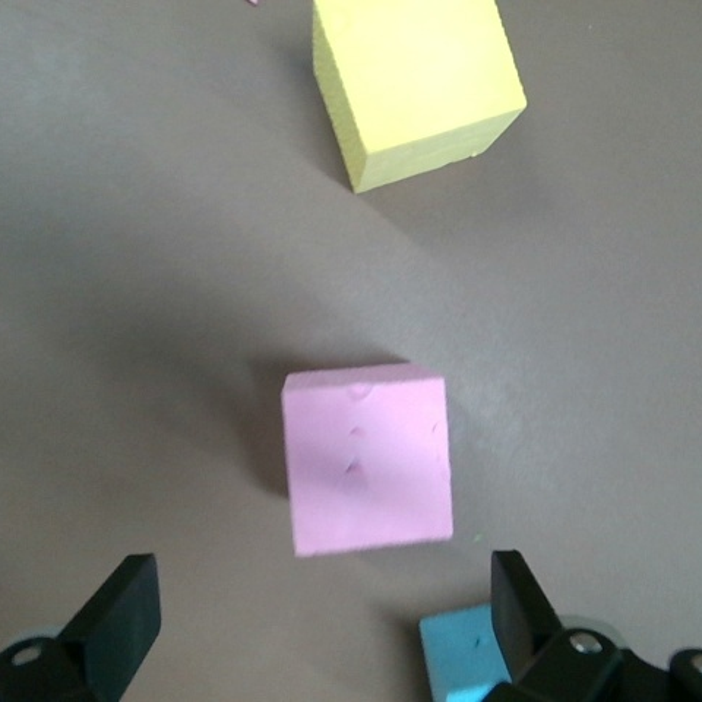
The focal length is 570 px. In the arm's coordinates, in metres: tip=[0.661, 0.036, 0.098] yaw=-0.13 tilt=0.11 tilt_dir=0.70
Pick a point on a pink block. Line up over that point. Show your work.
Pink block: at (367, 459)
Where the gripper would land: (323, 508)
Error right in the image ≈ 0.017 m
Error up in the image ≈ 0.017 m
Image right, in the arm's axes = (cos(yaw), sin(yaw)) = (cos(-0.13), sin(-0.13)) = (0.992, -0.130)
Image up, in the arm's axes = (-sin(yaw), cos(yaw)) = (0.130, 0.992)
Move = error right × image right + error up × image up = 0.017 × (0.992, -0.130) + 0.017 × (0.130, 0.992) = (0.019, 0.015) m
Goal = tip + move = (0.661, 0.036) + (0.019, 0.015) = (0.680, 0.051) m
Distance to move = √(0.019² + 0.015²) = 0.024 m
Already lined up (within 0.02 m)? 0.024 ≥ 0.02, so no
